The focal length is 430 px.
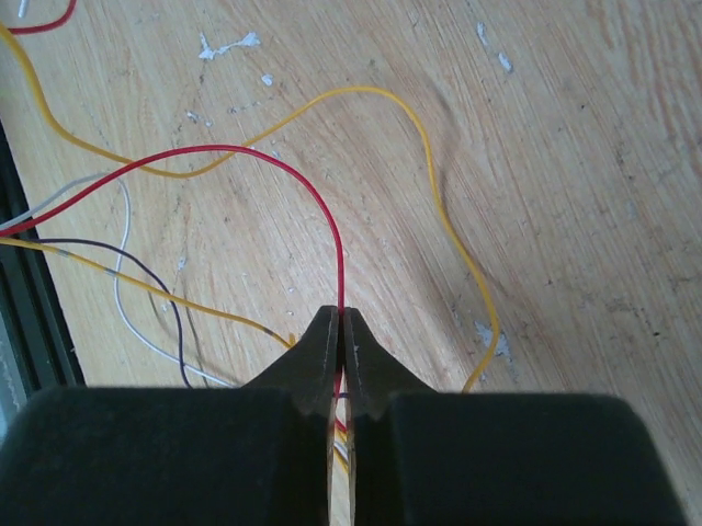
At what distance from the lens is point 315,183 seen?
19.8cm

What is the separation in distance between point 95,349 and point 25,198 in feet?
0.411

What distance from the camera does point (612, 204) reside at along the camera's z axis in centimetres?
14.7

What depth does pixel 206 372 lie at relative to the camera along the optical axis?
0.230m

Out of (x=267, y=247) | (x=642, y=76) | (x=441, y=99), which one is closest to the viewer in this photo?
(x=642, y=76)

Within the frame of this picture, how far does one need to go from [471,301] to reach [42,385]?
0.976 feet

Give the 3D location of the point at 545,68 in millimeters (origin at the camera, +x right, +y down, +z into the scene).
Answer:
(70, -72, 156)

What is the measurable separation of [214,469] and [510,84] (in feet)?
0.551

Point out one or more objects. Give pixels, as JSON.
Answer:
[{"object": "red wire", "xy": [280, 164]}]

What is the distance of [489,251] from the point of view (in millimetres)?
166

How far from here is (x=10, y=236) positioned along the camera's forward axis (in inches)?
11.96

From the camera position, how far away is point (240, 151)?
0.216m

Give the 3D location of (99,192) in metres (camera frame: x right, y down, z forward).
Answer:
(-0.158, -0.046, 0.266)

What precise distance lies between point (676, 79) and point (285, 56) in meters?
0.157

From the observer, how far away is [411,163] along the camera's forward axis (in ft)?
0.585

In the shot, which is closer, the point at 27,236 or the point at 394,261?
the point at 394,261

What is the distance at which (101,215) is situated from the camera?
0.266 metres

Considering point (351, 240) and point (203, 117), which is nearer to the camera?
point (351, 240)
